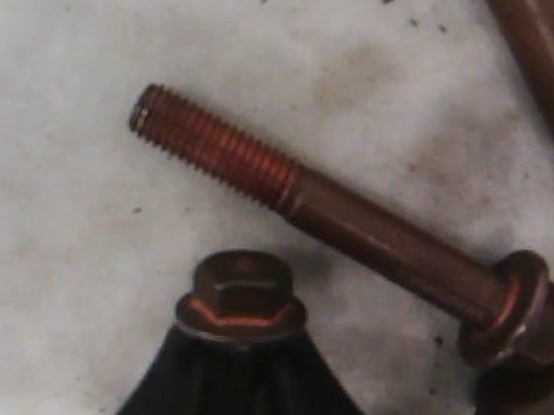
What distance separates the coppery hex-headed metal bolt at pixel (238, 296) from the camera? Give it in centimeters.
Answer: It's roughly 10.5 cm from the lens.
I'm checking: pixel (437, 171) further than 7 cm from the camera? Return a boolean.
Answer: true
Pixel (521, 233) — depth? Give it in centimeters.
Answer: Somewhere near 12.2 cm.
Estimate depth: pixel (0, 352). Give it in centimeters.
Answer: 11.8 cm, roughly.
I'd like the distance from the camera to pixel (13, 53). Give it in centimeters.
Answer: It's about 10.8 cm away.
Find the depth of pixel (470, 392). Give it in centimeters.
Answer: Roughly 12.6 cm.
